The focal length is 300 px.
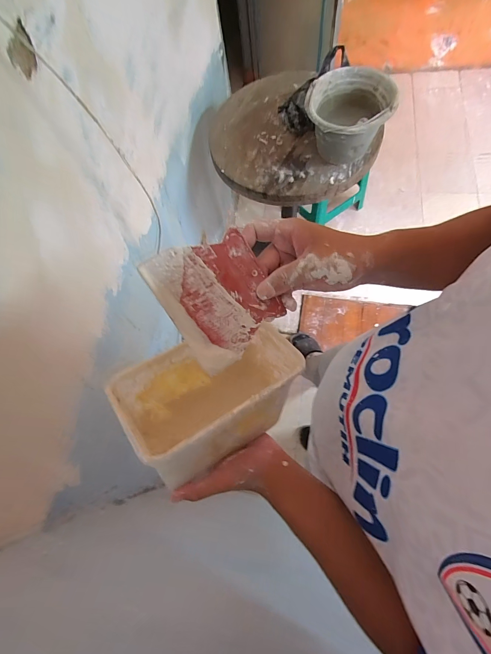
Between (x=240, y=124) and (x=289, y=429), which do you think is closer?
(x=240, y=124)

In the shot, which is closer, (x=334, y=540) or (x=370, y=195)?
(x=334, y=540)

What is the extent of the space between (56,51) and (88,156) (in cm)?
16.2

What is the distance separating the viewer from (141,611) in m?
0.405

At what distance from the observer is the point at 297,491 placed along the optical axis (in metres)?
0.367

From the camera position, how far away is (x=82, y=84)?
592mm

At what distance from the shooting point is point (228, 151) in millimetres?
1102

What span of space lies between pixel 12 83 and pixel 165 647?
30.90 inches

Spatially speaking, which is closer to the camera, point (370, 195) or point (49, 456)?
point (49, 456)

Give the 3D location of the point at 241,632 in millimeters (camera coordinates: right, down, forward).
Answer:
(-6, 395, 390)

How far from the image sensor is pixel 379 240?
319 millimetres

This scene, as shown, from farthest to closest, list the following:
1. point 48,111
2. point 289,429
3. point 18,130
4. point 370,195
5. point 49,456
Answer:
point 370,195, point 289,429, point 49,456, point 48,111, point 18,130

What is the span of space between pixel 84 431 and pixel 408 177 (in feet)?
6.560

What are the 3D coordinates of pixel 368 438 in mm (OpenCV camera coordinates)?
(119, 109, 293)

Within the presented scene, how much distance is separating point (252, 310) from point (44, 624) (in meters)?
0.451

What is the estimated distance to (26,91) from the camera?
18.75 inches

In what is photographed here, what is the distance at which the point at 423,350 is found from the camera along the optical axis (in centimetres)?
25.5

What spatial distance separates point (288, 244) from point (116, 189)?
0.607 m

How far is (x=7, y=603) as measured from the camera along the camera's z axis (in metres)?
0.380

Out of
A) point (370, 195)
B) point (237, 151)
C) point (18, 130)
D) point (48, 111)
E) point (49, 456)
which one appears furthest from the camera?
point (370, 195)

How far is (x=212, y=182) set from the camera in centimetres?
173.6

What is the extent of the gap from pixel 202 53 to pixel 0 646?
72.82 inches

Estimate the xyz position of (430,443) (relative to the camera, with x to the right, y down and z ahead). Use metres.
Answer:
(0.128, 0.080, 0.208)
